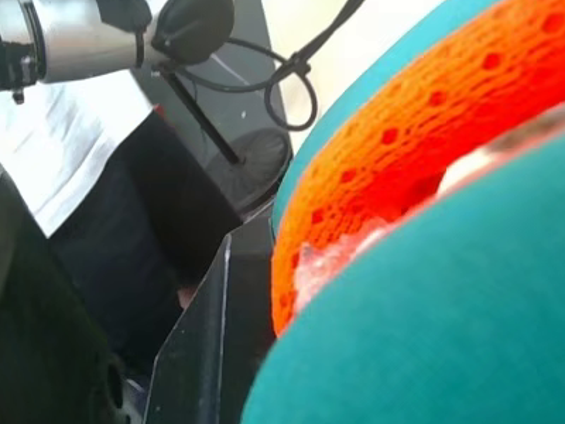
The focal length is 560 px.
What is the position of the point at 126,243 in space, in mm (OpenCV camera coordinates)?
(-208, 42, 732)

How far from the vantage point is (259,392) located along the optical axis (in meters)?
0.06

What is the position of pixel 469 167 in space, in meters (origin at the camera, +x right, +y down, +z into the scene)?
(0.023, -0.006, 0.071)

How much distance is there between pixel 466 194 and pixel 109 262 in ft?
2.35

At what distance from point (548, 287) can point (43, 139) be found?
2.400 ft

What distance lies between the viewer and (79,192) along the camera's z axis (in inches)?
27.43

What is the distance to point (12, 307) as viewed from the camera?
0.837 feet

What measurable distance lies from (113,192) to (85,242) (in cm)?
7.3

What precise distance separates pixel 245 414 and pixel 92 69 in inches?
13.88

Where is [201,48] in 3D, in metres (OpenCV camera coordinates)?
(-0.061, -0.122, 0.415)

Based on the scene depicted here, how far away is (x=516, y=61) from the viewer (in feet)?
0.24

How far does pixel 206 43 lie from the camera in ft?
1.36

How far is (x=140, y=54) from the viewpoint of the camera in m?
0.39

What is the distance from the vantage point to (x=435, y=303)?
0.170ft

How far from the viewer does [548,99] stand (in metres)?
0.07

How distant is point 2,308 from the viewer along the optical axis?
24.8 centimetres

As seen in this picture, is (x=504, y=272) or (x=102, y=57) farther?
(x=102, y=57)

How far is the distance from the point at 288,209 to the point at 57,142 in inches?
27.55

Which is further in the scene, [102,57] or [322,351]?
[102,57]

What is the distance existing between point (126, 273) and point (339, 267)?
0.71m
